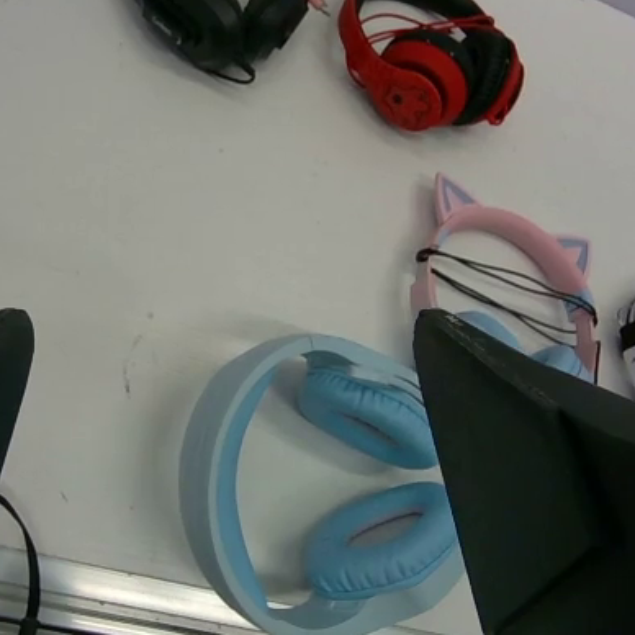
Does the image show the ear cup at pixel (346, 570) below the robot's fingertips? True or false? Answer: True.
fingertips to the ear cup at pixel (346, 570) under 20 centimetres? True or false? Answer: False.
